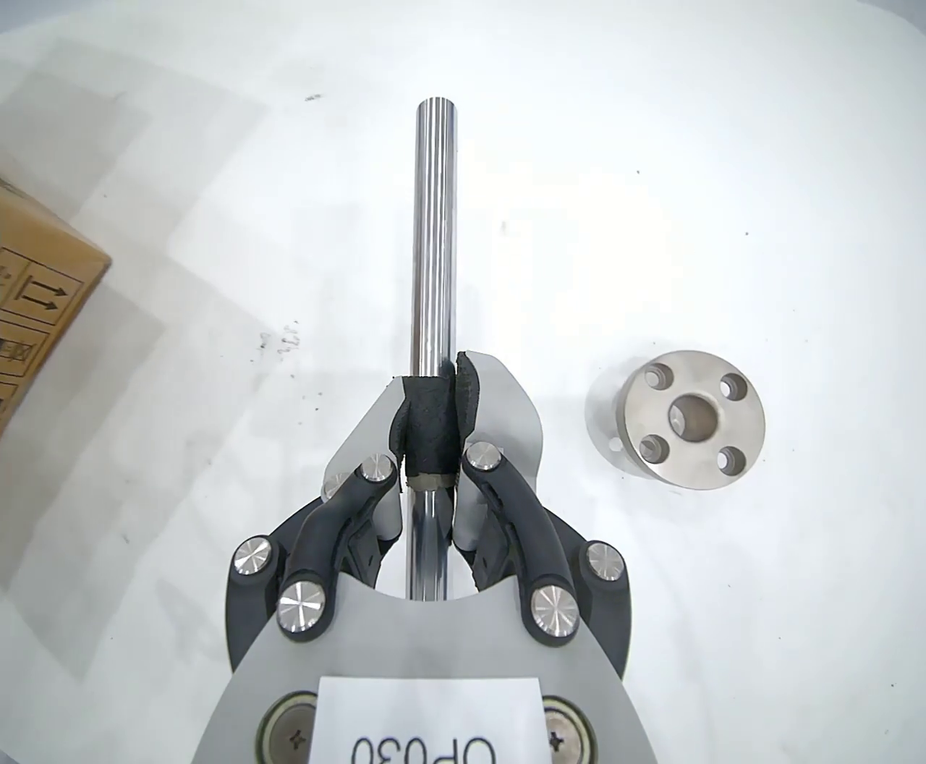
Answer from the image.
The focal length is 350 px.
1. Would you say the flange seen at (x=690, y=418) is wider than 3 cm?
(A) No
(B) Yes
(B) Yes
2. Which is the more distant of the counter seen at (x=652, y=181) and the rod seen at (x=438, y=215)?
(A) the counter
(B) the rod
(A) the counter
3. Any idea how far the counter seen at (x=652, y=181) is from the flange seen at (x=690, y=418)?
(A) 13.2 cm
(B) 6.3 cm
(A) 13.2 cm
